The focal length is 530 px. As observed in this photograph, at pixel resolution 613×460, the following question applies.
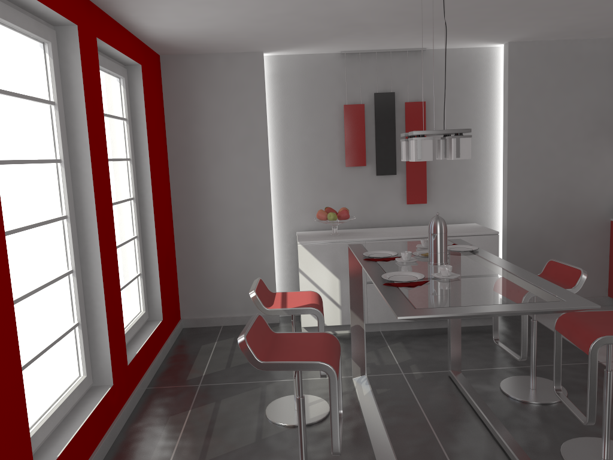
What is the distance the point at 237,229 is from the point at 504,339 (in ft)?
8.56

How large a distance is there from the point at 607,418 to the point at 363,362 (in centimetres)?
157

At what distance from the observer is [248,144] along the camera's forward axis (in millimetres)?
5026

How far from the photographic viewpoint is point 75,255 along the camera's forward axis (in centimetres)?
303

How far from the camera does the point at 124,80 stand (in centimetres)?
414

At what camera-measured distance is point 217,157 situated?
5.03 meters

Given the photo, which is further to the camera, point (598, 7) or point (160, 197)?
point (160, 197)

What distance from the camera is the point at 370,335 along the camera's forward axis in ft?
15.7

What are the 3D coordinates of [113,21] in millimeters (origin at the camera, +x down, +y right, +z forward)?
(-1407, -1302, 3581)

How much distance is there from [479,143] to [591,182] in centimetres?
114

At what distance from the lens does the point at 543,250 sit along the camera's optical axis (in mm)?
5271

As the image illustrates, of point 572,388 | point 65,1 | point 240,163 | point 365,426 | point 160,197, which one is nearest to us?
point 65,1

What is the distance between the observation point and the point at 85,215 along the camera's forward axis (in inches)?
122

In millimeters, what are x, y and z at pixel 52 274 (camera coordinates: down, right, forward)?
(230, -1324, 2773)

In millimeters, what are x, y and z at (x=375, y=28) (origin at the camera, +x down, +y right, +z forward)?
(-1594, 543, 4202)

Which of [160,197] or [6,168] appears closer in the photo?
[6,168]

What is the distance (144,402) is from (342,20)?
3.06m

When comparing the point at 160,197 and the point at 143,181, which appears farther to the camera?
the point at 160,197

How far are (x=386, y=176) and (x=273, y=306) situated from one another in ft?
8.41

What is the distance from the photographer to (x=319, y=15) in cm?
375

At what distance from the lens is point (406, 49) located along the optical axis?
5094 millimetres

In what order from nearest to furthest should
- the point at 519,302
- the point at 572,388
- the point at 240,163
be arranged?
1. the point at 519,302
2. the point at 572,388
3. the point at 240,163

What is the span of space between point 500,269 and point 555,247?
115 inches
